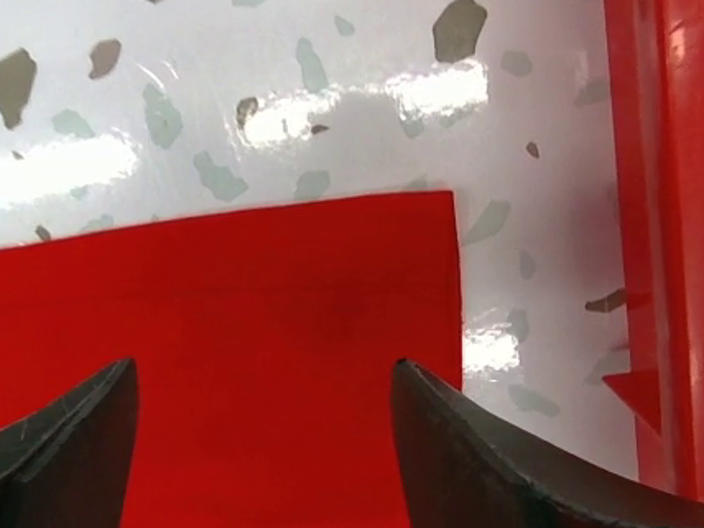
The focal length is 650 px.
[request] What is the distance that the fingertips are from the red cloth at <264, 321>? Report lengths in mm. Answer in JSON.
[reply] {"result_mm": 68}
